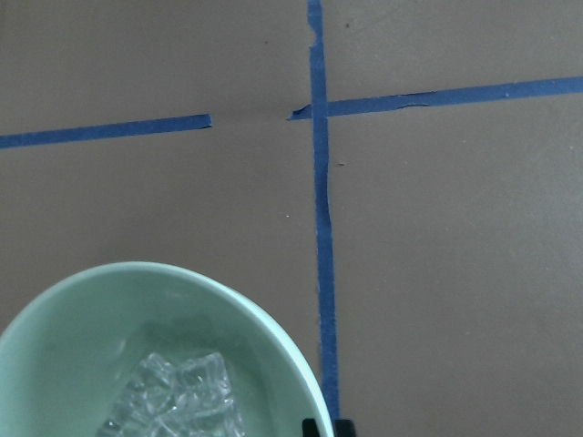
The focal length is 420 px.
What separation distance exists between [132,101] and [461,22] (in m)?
0.224

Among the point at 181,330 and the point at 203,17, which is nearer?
the point at 181,330

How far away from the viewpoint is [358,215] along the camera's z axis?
0.839 ft

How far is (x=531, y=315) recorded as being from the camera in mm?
230

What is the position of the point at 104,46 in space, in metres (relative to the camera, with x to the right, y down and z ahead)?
(-0.136, -0.123, 0.304)

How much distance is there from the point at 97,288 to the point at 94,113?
153 millimetres

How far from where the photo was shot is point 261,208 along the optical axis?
0.265 metres

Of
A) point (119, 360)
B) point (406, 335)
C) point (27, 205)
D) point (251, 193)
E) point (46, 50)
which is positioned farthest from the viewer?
point (46, 50)

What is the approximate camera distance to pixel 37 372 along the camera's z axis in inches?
7.59

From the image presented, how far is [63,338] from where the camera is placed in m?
0.195

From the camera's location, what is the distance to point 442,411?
0.752 feet

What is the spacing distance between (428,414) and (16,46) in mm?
377

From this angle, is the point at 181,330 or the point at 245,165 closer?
the point at 181,330

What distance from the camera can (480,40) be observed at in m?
0.264

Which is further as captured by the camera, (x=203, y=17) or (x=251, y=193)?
(x=203, y=17)

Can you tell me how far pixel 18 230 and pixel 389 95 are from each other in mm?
264

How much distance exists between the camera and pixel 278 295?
0.834 ft

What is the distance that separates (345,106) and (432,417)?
0.622ft

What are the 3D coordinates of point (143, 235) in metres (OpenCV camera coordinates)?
(-0.097, 0.012, 0.273)

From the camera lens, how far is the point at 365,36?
275 millimetres

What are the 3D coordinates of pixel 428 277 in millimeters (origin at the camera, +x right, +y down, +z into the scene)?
(78, 35, 243)

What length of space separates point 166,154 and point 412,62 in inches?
6.72

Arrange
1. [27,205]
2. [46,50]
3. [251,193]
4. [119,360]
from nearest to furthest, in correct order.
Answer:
1. [119,360]
2. [251,193]
3. [27,205]
4. [46,50]
